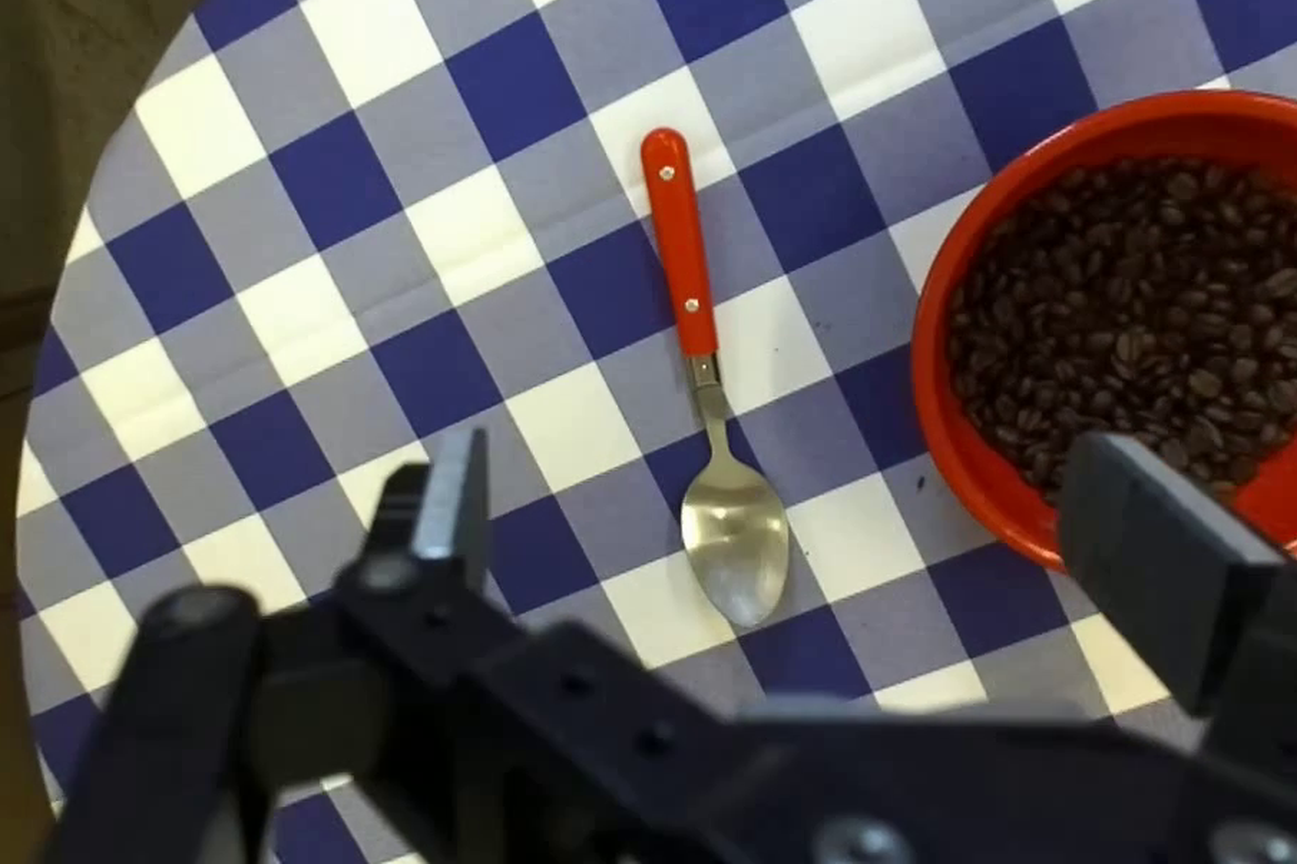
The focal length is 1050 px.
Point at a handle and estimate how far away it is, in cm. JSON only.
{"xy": [664, 145], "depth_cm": 38.4}
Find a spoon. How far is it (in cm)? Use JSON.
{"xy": [734, 522], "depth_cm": 41.4}
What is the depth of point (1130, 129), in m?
0.326
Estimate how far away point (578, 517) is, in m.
0.431
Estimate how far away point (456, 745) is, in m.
0.097
